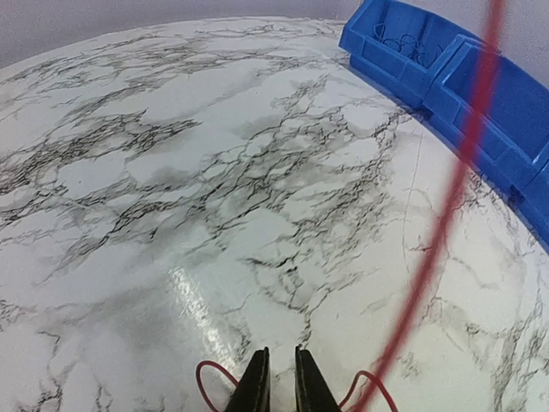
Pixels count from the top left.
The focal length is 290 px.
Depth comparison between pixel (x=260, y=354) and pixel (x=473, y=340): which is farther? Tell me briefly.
The farther one is pixel (x=473, y=340).
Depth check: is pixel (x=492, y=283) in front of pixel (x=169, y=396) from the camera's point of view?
nope
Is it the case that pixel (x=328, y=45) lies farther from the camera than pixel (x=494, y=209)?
yep
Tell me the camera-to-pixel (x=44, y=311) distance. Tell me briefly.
Roughly 11.7 cm from the viewpoint.
